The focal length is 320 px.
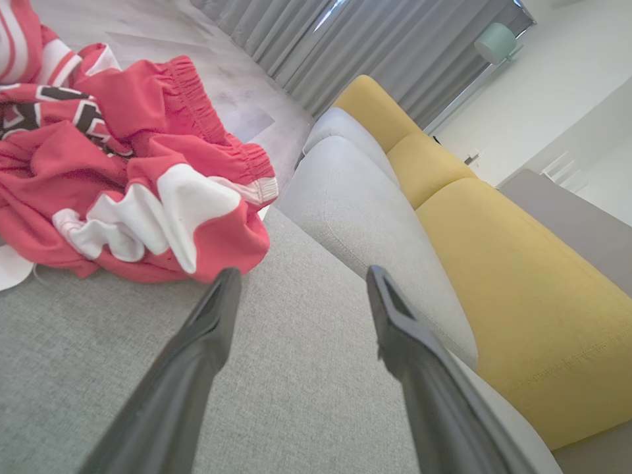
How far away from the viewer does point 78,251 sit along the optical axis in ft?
0.531

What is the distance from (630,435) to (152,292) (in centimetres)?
110.9

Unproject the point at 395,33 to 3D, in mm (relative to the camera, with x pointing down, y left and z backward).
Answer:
(-1976, -774, -3191)

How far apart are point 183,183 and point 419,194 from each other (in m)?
1.760

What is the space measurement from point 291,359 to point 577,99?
7.574ft

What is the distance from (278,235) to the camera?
1.209 feet

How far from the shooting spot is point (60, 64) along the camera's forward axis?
0.193 m

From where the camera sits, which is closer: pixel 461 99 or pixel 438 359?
pixel 438 359

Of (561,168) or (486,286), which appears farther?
(561,168)

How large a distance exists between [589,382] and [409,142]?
2114 mm

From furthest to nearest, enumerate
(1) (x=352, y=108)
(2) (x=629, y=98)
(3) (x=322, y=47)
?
(3) (x=322, y=47) → (1) (x=352, y=108) → (2) (x=629, y=98)

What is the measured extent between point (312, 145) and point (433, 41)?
90.20 inches

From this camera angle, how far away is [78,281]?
0.552ft

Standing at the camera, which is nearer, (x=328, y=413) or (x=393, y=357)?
(x=393, y=357)

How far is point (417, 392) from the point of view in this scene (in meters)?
0.069

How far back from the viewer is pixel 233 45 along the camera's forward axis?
10.107ft

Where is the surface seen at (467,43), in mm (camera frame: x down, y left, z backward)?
(-1878, -1466, -3203)

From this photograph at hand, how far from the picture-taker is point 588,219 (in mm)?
1270

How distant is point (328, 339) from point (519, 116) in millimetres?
2489

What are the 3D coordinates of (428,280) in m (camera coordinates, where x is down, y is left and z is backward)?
(0.107, -0.273, -0.791)

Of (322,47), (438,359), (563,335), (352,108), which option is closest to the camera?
(438,359)

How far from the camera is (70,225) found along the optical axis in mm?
159

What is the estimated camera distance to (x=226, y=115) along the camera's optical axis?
1669mm
